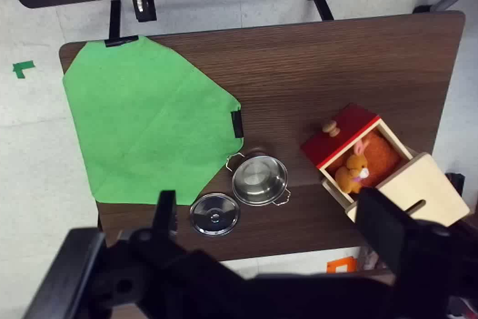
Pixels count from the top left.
- distance the round lid at 214,210 and the small metal pot at 259,176
[centimeters] Answer in a sentence.
- A straight line from the round lid at 214,210 to the small metal pot at 259,176 would be 10 centimetres long.
- How much is the width of the round lid at 214,210? [centimeters] Answer in a sentence.
- The real width of the round lid at 214,210 is roughly 9 centimetres.
- What distance separates the small metal pot at 259,176 from the camera? [centimeters] Answer in a sentence.
- The distance between the lens and the small metal pot at 259,176 is 59 centimetres.
- Which is the closer of the two, the plush rabbit at 351,173 or the round lid at 214,210? Answer in a sentence.
- Of the two, the plush rabbit at 351,173 and the round lid at 214,210, the one nearest the camera is the plush rabbit.
